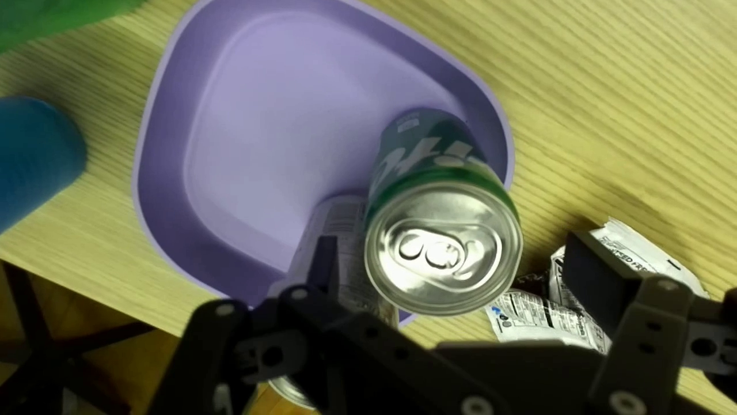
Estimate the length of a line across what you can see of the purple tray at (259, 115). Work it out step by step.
Physical size ≈ 17.9 cm
Edge pixels: (133, 194), (446, 52)
Size in the image = √((446 − 133)² + (194 − 52)²) = 344 px
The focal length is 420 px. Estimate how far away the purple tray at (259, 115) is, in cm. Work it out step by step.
Depth = focal length × physical size ÷ size in the image = 420 × 17.9 ÷ 344 = 21.9 cm
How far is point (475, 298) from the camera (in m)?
0.151
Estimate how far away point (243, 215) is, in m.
0.262
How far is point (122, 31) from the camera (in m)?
0.223
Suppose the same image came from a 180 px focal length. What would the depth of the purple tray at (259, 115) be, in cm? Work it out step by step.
Depth = focal length × physical size ÷ size in the image = 180 × 17.9 ÷ 344 = 9.4 cm
